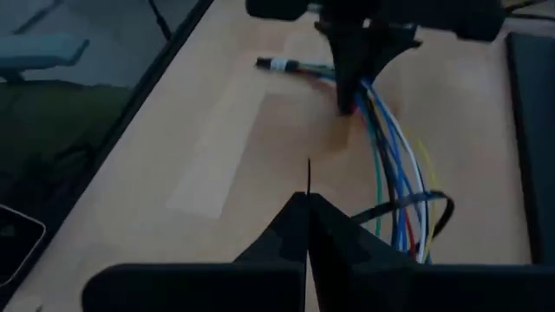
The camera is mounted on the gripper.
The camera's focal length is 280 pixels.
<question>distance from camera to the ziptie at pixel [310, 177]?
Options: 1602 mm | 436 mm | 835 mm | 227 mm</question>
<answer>227 mm</answer>
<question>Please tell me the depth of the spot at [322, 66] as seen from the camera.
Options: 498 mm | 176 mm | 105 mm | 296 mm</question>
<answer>296 mm</answer>
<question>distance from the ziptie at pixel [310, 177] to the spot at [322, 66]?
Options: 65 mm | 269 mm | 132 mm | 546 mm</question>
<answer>132 mm</answer>
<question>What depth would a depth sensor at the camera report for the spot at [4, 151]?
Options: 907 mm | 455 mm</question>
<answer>455 mm</answer>
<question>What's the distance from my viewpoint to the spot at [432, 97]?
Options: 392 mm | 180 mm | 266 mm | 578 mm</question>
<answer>266 mm</answer>
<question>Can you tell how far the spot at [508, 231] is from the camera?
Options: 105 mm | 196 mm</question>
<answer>196 mm</answer>
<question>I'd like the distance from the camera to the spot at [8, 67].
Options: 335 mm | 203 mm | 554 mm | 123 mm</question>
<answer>554 mm</answer>
